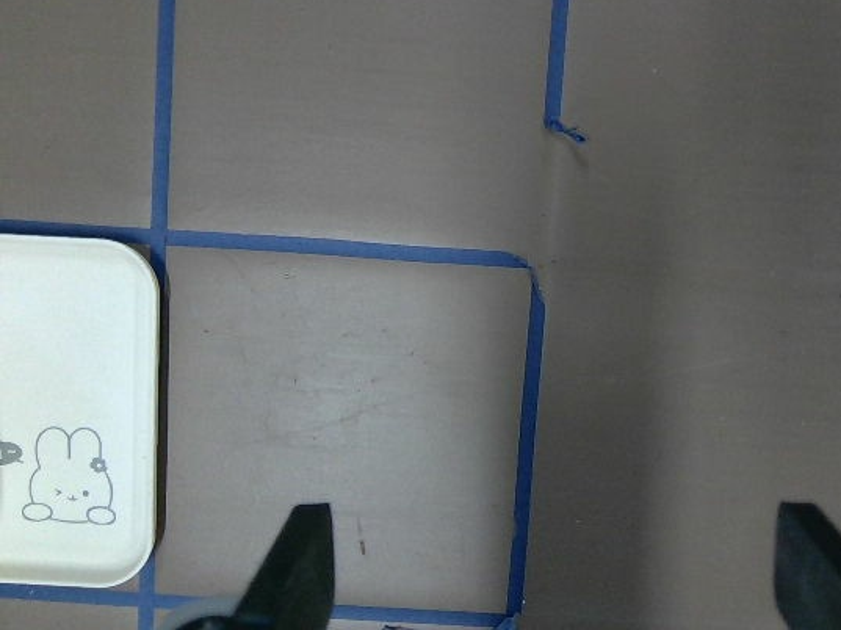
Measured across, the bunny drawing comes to 5 cm.
